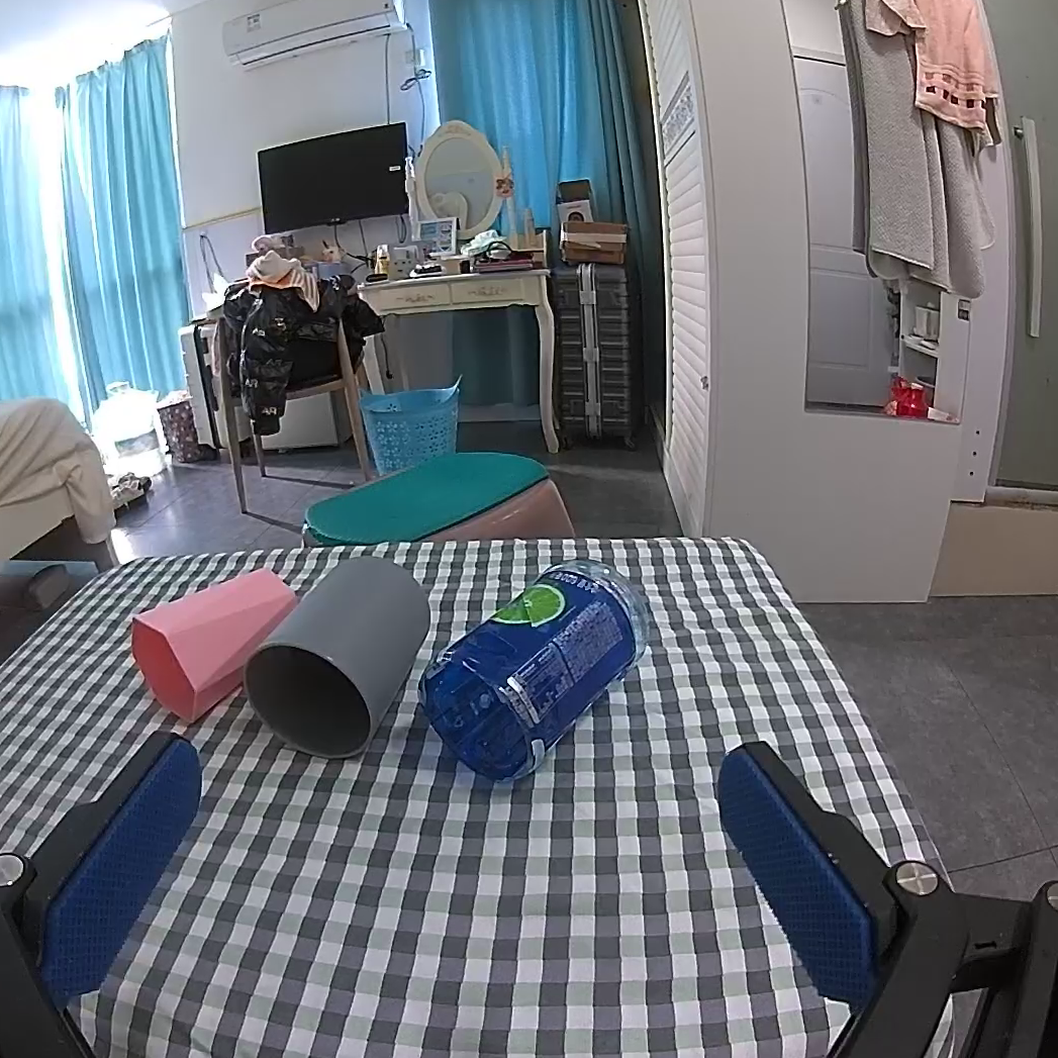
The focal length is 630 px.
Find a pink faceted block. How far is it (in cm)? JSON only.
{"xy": [190, 646], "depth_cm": 32.1}
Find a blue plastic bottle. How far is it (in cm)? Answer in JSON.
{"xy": [521, 677], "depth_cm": 26.5}
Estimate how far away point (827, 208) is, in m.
0.923
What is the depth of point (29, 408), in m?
1.384
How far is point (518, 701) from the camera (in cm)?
25.9
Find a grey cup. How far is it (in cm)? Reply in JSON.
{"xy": [353, 668], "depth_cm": 28.4}
